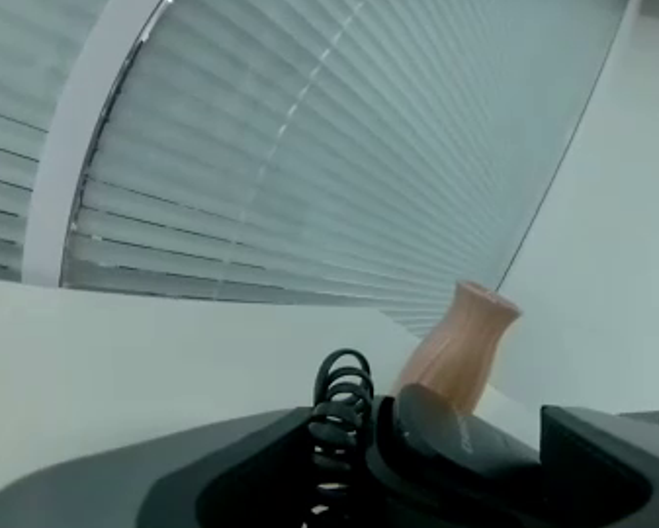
The spot at pixel (x=419, y=194) lies at roughly 45 cm from the camera.
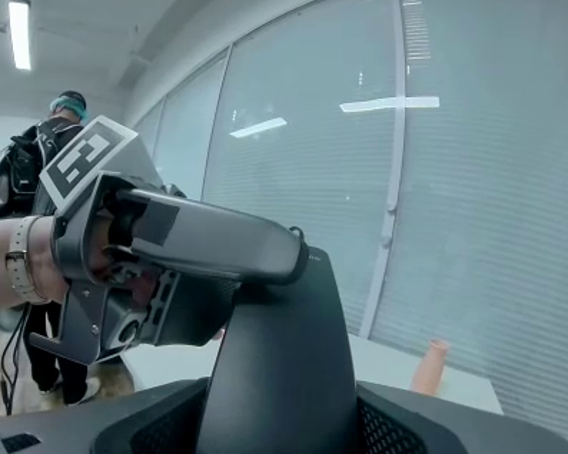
The spot at pixel (x=322, y=149) lies at roughly 78 cm from the camera.
